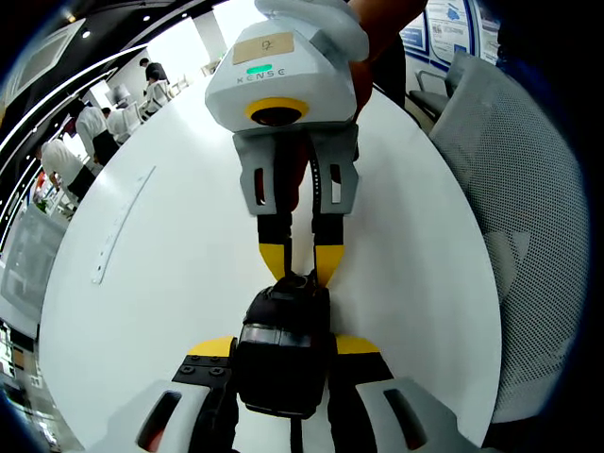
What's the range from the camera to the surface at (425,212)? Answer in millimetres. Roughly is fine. 184 millimeters.
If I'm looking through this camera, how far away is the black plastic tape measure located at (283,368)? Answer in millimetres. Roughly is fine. 72 millimeters.
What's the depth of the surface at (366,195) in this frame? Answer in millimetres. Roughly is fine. 211 millimeters.
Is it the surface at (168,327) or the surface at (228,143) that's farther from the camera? The surface at (228,143).
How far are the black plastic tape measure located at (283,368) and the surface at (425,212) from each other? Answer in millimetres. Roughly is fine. 205 millimeters.
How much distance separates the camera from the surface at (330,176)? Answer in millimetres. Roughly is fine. 128 millimeters.
